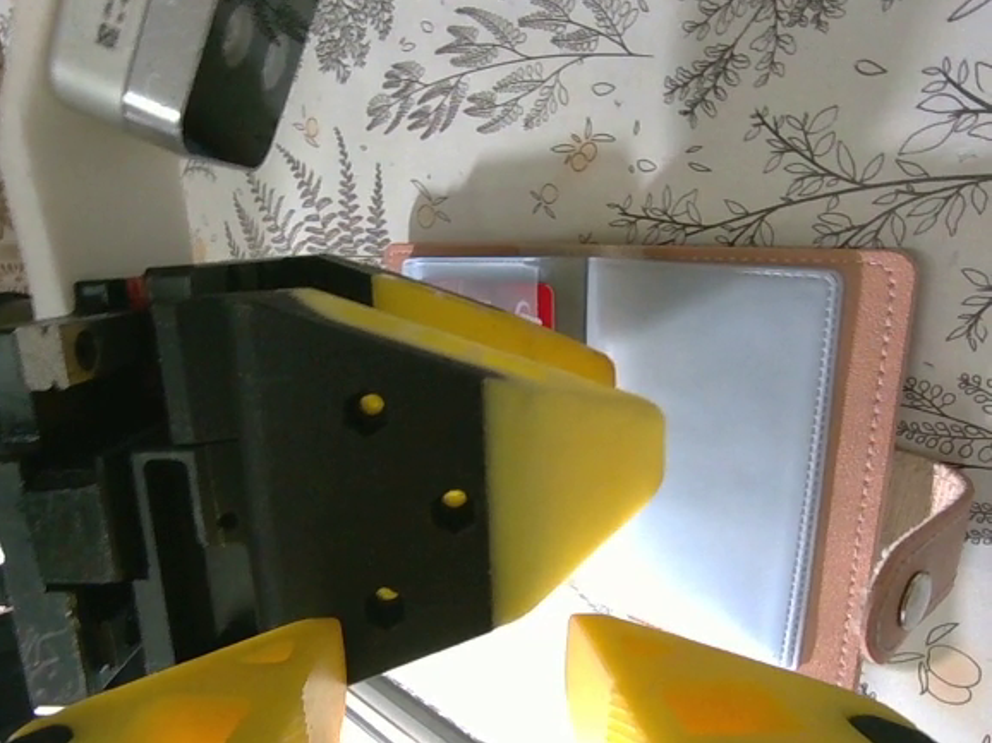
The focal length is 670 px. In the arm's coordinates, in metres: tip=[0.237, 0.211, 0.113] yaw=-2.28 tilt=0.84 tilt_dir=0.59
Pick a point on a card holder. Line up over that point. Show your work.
Card holder: pixel (891, 505)
Going straight down, the gripper lands at: (456, 647)
Gap right in the image ≈ 0.027 m
Gap up in the image ≈ -0.003 m
Image right, in the arm's axes = (cos(yaw), sin(yaw)) = (cos(-2.28), sin(-2.28)) = (-0.651, -0.759)
Image up, in the arm's axes = (-sin(yaw), cos(yaw)) = (0.759, -0.651)
Move = gap right × image right + gap up × image up = 0.027 × (-0.651, -0.759) + (-0.003) × (0.759, -0.651) = (-0.020, -0.019) m
New position = tip + move = (0.237, 0.211) + (-0.020, -0.019) = (0.217, 0.192) m
Length of the move = √((-0.020)² + (-0.019)²) = 0.028 m
Lined up to begin with (within 0.02 m)? 0.028 ≥ 0.02, so no
